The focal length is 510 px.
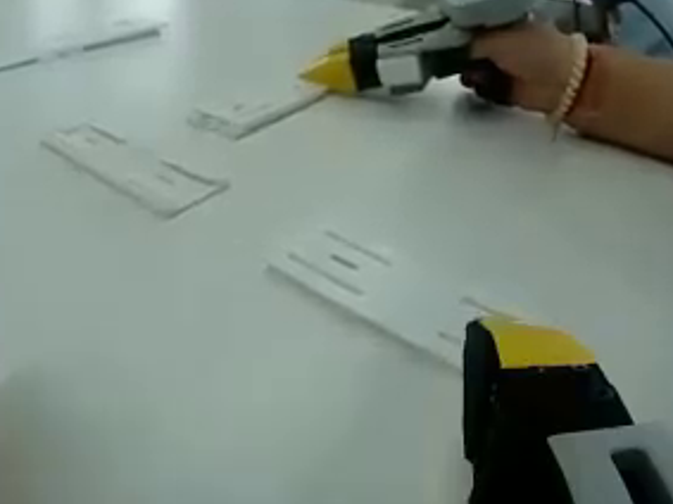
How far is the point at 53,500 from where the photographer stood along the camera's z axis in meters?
0.098

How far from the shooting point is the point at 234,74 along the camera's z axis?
1.415 ft

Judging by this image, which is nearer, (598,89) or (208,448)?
(208,448)

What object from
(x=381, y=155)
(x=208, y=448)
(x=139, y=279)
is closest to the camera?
(x=208, y=448)

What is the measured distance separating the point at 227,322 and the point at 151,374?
0.035 meters

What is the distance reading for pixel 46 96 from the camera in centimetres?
34.3

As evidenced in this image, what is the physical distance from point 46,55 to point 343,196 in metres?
0.398

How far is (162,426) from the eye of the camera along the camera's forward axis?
5.00 inches

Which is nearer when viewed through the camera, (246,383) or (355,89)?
(246,383)

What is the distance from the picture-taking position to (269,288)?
0.614ft

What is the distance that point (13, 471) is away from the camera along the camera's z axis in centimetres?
10.1

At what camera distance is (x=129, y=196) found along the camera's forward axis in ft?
0.749

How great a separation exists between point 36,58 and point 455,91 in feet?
1.439

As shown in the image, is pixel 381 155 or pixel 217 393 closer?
pixel 217 393

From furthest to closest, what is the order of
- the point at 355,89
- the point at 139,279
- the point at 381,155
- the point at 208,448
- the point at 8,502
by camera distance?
the point at 355,89 > the point at 381,155 > the point at 139,279 > the point at 208,448 > the point at 8,502

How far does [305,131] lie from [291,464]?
0.248m

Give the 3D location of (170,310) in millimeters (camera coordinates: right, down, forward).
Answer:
(-56, 22, 168)

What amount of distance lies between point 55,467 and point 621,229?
0.921 ft

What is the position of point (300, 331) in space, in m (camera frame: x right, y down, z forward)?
(-0.011, 0.027, 0.170)

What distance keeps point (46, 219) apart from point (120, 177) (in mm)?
55

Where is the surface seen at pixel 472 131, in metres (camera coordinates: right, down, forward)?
(0.106, -0.086, 0.370)

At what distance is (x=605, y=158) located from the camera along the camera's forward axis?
355 millimetres

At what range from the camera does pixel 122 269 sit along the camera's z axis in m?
0.180
